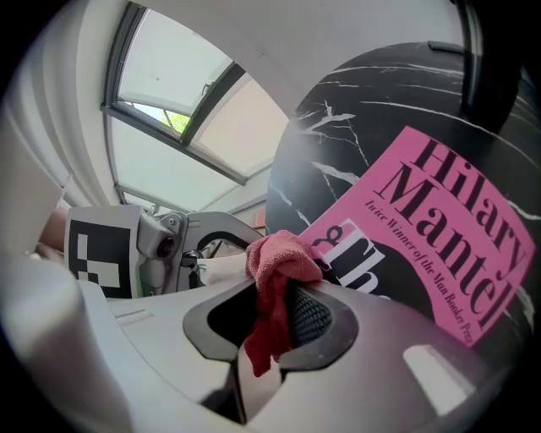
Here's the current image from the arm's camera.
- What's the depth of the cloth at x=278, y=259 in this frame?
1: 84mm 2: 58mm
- 1
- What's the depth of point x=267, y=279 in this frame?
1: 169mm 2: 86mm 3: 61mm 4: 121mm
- 2
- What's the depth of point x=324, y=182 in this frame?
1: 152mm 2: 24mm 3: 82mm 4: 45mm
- 1
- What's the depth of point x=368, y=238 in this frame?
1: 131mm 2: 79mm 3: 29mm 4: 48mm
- 2
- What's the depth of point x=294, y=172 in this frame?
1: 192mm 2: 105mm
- 1
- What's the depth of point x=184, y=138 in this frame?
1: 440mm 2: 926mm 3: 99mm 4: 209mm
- 2
